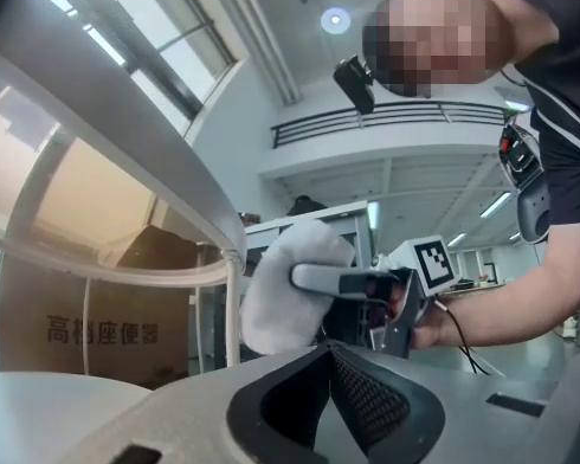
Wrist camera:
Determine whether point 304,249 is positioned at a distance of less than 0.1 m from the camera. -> no
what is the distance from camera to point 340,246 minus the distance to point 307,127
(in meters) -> -2.99 m
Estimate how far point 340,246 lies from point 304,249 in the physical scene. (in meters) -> 0.04 m
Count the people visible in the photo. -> One
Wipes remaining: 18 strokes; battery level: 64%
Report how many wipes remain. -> There are 18 strokes remaining.
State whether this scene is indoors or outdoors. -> Indoors
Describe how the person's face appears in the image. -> Pixelated
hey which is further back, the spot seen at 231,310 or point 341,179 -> point 341,179
